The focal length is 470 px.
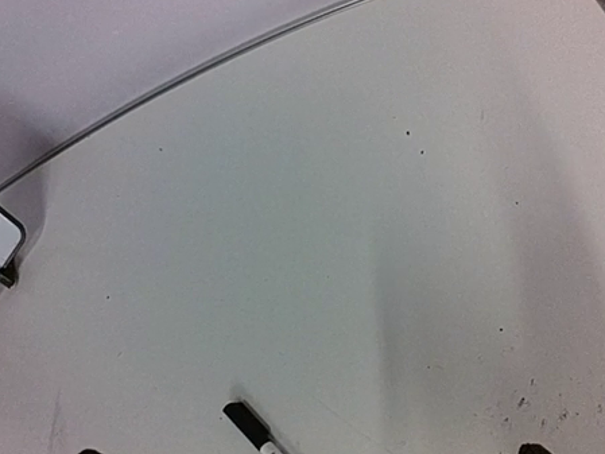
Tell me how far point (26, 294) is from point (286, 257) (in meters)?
0.390

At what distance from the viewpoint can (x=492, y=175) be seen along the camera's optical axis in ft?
0.985

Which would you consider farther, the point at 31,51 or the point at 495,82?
the point at 31,51

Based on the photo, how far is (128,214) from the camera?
1.560 feet

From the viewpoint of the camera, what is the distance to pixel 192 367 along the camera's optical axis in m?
0.349

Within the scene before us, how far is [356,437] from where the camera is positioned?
0.875 feet

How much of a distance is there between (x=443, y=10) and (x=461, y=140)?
0.520 ft

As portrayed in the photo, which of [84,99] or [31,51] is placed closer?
[31,51]

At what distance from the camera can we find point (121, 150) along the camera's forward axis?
21.48 inches

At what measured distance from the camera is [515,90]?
320 mm

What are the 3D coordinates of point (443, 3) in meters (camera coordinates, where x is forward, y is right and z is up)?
(0.398, 0.135, 0.216)

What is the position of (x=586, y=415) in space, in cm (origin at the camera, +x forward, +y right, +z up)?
(20.8, 15.7, -10.3)

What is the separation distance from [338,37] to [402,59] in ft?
0.287

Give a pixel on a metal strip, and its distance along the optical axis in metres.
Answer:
[294, 24], 0.500 metres

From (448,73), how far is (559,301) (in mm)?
208

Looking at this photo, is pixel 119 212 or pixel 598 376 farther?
pixel 119 212

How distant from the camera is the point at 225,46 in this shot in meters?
0.560

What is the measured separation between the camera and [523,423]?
224mm
